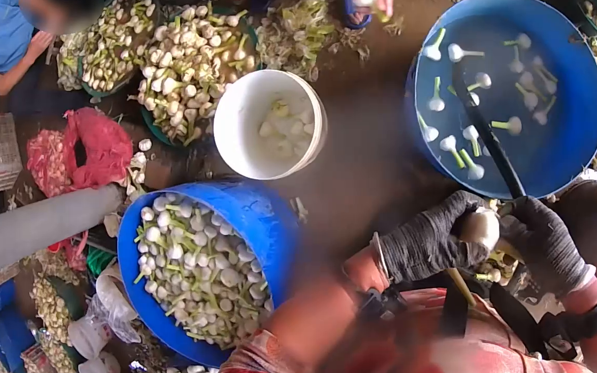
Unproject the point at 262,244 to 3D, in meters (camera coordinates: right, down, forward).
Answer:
(-0.102, 0.160, 0.873)

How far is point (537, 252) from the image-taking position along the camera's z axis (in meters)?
0.267

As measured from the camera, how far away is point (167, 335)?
0.982 metres

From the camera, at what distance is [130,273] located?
100.6cm

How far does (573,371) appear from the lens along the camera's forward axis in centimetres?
16.6

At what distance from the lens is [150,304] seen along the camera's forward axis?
1.022 m

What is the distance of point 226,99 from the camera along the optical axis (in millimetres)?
880

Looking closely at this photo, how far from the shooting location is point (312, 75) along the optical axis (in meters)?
1.197

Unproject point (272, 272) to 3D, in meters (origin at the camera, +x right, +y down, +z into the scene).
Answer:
(-0.076, 0.235, 0.861)

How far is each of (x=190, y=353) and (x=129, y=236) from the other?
18.14 inches

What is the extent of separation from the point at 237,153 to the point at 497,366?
0.844 meters

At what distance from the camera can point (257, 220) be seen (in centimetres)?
94.4

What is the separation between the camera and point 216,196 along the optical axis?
2.945ft

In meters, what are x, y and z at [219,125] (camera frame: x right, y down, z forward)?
(-0.230, -0.174, 0.882)
